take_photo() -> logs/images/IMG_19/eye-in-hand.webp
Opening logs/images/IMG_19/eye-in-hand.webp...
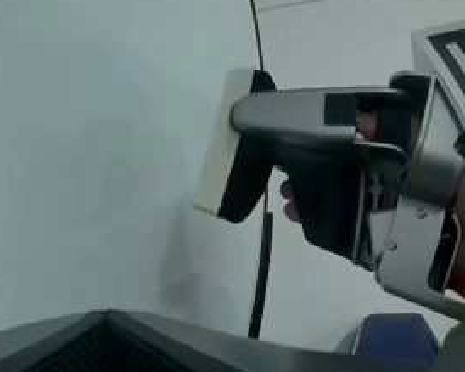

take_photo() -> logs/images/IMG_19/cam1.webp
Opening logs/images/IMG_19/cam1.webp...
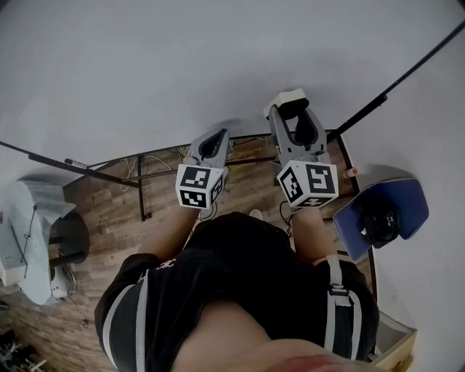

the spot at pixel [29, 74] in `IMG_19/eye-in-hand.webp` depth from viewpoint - 11.3 centimeters
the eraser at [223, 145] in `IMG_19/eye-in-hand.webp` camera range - 17.9 centimeters
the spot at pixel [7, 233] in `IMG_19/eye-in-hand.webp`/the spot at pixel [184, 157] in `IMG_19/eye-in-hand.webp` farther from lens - The spot at pixel [184, 157] in `IMG_19/eye-in-hand.webp`
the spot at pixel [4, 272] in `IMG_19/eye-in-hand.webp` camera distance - 9.7 centimeters
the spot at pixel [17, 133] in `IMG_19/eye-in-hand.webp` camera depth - 10.7 centimeters
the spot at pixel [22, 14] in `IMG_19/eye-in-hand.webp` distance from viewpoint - 10.6 centimeters
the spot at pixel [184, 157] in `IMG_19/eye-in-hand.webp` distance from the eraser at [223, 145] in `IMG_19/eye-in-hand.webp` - 10.5 centimeters
